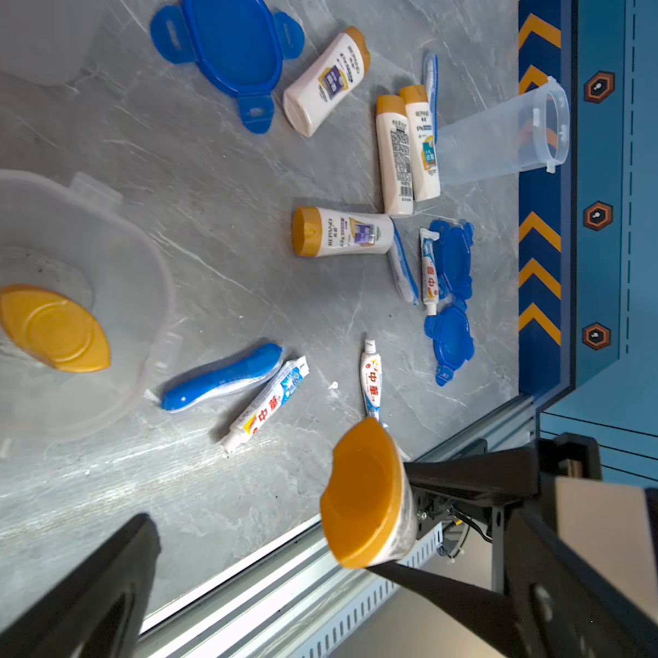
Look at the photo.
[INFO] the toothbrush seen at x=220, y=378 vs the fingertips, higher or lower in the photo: higher
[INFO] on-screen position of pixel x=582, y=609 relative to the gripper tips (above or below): below
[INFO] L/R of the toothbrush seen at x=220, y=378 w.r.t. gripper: left
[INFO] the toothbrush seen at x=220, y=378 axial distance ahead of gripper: 18.0 cm
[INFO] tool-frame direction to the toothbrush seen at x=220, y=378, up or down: down
